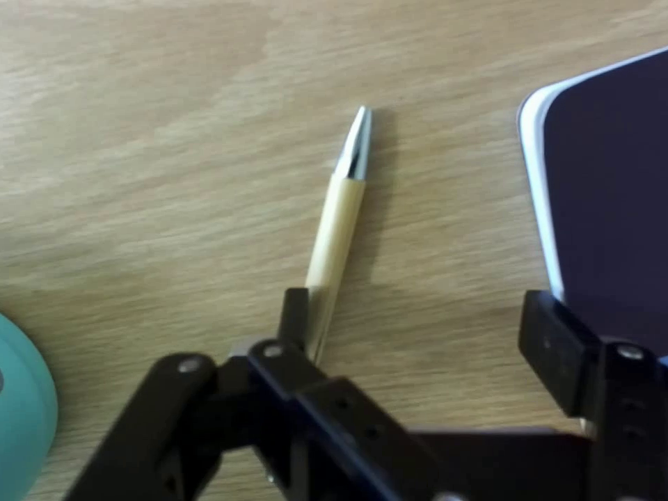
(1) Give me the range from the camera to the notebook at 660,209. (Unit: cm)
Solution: About 15.7 cm
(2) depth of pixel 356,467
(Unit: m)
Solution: About 0.080 m
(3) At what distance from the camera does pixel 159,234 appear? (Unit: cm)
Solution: About 16.7 cm
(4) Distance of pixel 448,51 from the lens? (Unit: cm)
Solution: About 15.3 cm
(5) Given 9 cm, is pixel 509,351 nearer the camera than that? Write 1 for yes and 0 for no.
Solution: 0
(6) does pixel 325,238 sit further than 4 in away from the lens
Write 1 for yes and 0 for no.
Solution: 1
